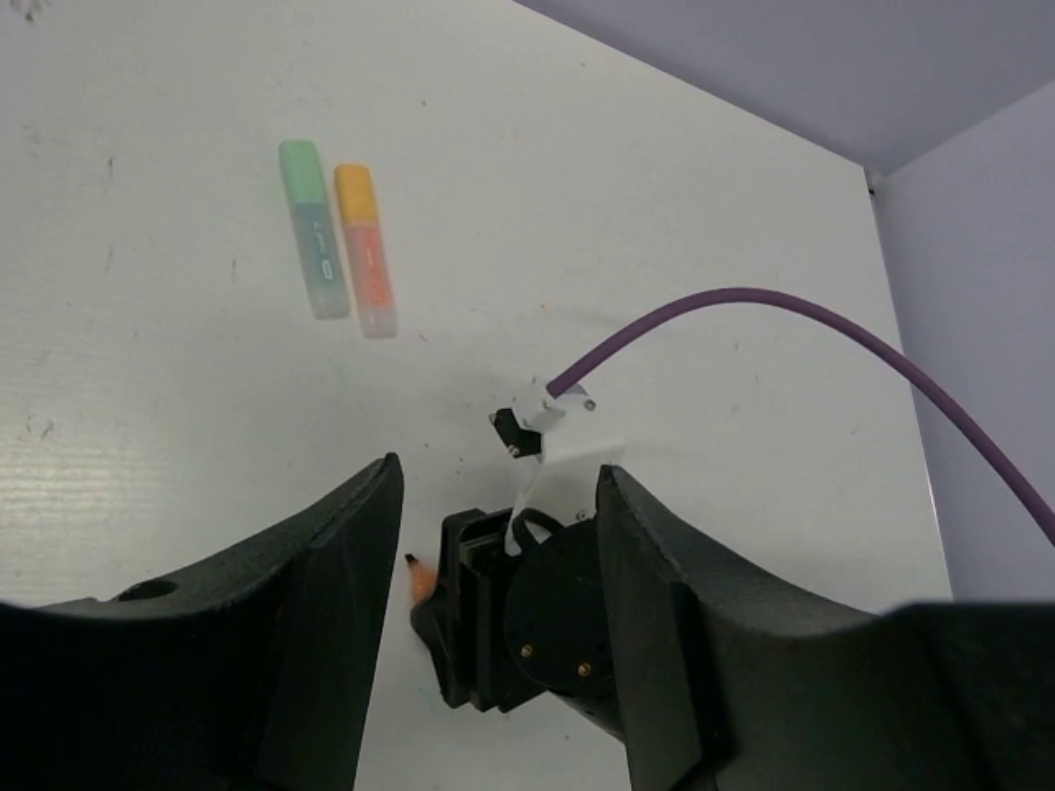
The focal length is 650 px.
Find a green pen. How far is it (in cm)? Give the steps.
Pixel: (302, 168)
Opposite edges: (296, 140), (331, 316)
Size in the image = √((331 - 296)² + (316 - 140)²) = 179 px
Physical size ≈ 11.8 cm
Distance = focal length · physical size / size in the image = 650 · 11.8 / 179 = 42.8 cm
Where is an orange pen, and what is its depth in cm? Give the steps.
Pixel: (368, 267)
Opposite edges: (349, 165), (381, 337)
Size in the image = √((381 - 349)² + (337 - 165)²) = 175 px
Physical size ≈ 11.9 cm
Distance = focal length · physical size / size in the image = 650 · 11.9 / 175 = 44.2 cm
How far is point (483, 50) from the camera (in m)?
0.54
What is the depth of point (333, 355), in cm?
41.1
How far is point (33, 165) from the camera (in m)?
0.35
